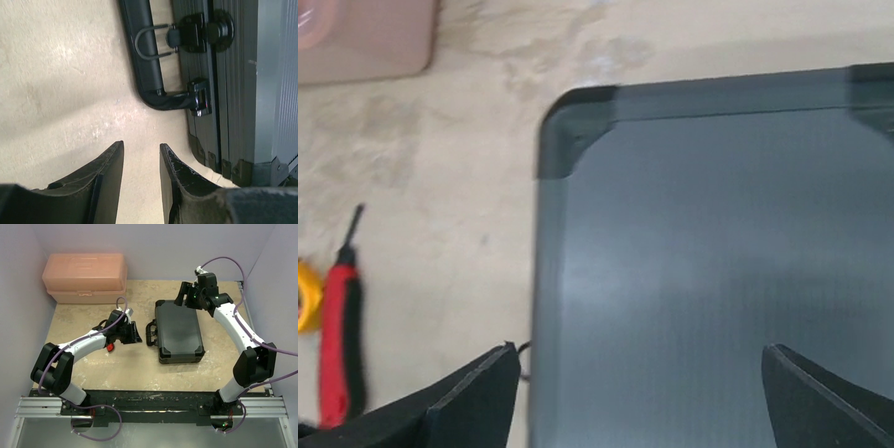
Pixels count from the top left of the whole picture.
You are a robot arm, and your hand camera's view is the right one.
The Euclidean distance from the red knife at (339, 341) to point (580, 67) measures 0.307 m.
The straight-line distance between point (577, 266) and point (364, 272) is 0.288 m.
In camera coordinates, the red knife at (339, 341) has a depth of 0.478 m.
